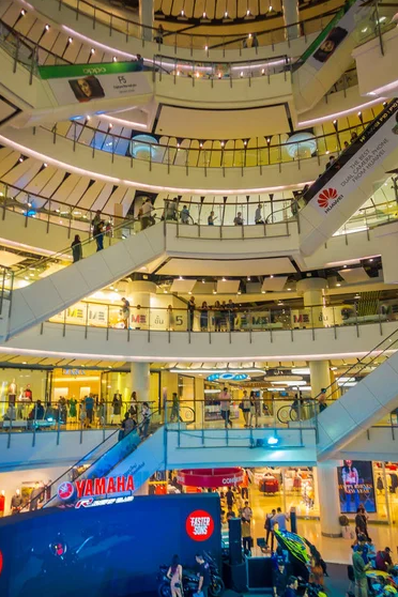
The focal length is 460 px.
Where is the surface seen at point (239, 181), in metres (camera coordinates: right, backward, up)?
(2.02, -23.17, 5.92)

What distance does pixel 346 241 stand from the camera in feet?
64.9

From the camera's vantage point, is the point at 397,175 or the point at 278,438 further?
the point at 278,438

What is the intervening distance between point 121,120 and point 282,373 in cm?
1549

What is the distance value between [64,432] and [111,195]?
13248mm

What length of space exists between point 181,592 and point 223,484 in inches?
231

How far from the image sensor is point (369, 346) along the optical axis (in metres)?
18.2

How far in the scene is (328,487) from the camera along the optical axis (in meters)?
19.3

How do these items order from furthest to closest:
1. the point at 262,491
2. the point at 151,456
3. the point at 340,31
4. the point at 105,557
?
the point at 262,491
the point at 340,31
the point at 151,456
the point at 105,557

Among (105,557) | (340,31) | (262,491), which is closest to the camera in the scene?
(105,557)

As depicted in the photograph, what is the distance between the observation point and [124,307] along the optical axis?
61.4ft

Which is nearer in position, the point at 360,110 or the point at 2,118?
the point at 2,118

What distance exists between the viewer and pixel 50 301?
43.1 ft

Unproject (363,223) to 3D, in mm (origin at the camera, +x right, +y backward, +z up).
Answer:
(6830, -19119, 3136)

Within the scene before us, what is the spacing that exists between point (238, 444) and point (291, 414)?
2.17 meters

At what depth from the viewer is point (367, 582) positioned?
11.1 meters

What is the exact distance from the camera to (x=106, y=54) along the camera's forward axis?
24.8 meters

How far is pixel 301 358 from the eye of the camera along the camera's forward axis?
19728 millimetres

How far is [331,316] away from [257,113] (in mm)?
11095

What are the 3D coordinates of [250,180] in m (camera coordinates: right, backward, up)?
(2.62, -23.15, 5.96)

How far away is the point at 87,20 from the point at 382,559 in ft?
85.7

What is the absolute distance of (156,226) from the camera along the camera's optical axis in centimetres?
1835

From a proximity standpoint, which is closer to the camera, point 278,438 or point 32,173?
point 278,438
